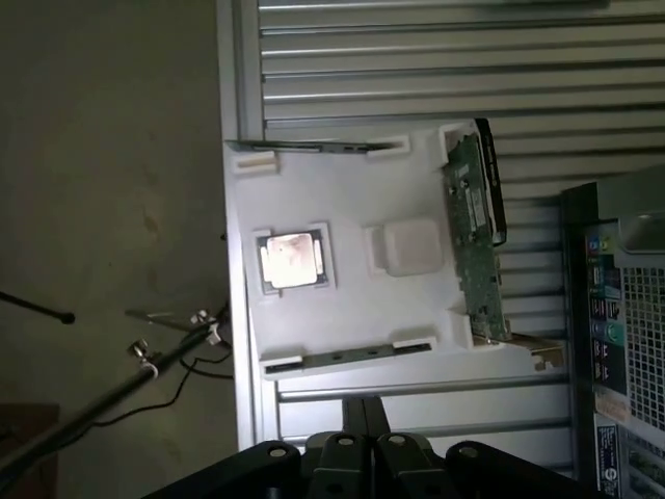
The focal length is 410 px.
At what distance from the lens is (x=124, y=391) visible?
1.465ft

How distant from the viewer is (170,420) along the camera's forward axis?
3.972 ft

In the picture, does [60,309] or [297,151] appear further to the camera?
[60,309]

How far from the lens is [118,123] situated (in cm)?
121.6

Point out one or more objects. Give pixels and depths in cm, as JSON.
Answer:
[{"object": "white tray", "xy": [343, 186], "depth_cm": 34.8}]

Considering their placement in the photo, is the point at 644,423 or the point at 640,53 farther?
the point at 640,53

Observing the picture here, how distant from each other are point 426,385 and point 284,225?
0.615 feet

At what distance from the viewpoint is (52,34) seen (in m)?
1.23

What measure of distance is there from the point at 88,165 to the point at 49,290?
0.39 m

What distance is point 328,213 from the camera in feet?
1.14

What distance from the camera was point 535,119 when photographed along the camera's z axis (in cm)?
36.4

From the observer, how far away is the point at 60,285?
120.8 cm

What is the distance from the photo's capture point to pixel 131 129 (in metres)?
1.22

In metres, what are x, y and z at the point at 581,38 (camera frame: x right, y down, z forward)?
(0.226, -0.195, 0.365)

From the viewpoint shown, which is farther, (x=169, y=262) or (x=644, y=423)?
(x=169, y=262)

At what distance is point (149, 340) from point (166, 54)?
85.7 cm

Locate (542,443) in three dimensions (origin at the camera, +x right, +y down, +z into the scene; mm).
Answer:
(188, 168, 360)

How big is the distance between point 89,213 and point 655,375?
1.35 metres
